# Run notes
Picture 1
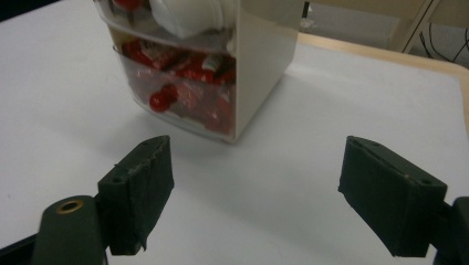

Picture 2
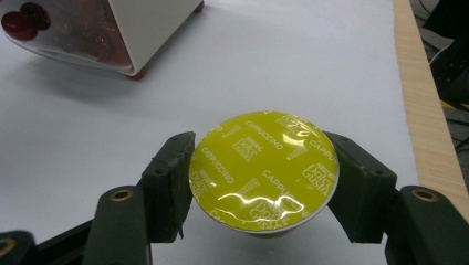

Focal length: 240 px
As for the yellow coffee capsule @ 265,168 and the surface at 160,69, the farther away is the surface at 160,69.
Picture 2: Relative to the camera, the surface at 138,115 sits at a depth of 0.185 m.
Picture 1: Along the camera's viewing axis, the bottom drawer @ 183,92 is 0.196 m out.
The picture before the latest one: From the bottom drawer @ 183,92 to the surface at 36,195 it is 0.152 m.
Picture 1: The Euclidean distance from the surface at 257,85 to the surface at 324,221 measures 0.125 m.
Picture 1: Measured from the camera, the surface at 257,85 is 0.214 m away.
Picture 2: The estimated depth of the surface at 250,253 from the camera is 0.132 m.
